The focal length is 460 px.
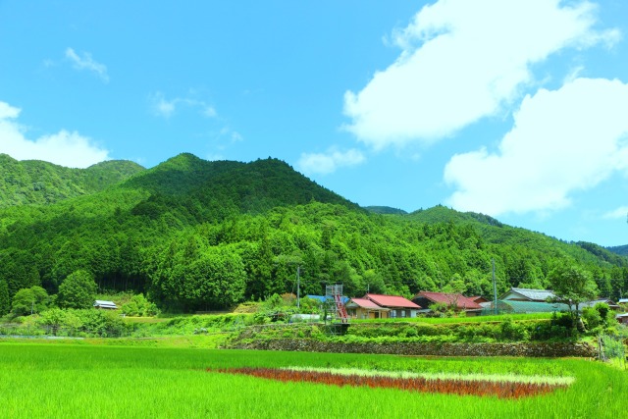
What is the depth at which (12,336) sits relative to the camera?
1704 inches

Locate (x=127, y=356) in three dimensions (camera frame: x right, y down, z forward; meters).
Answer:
(-7.44, 5.86, 18.36)

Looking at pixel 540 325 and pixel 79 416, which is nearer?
pixel 79 416

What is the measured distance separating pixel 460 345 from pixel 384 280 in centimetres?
5433

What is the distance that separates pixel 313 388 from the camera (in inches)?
331

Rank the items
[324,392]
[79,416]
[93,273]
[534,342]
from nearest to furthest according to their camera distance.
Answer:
[79,416], [324,392], [534,342], [93,273]

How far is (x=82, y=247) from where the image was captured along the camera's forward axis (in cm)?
7712

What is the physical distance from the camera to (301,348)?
32.4m

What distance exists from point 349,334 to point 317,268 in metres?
38.2

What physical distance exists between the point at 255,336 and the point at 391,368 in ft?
82.6

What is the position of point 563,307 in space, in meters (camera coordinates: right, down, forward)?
(24.30, 9.55, 44.88)

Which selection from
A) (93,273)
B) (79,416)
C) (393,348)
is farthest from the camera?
(93,273)

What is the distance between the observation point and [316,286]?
69.7m

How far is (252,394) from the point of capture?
24.5 feet

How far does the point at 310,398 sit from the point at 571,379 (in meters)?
6.49

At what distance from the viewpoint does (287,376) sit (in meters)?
11.2

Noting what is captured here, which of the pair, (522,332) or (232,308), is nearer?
(522,332)

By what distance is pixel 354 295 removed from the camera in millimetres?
70188

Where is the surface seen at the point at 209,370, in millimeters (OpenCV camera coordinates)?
(-2999, 4618, 13234)

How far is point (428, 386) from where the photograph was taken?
8.98 metres

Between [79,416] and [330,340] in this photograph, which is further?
[330,340]

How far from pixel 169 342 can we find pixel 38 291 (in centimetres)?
4327

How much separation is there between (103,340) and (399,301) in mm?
32067
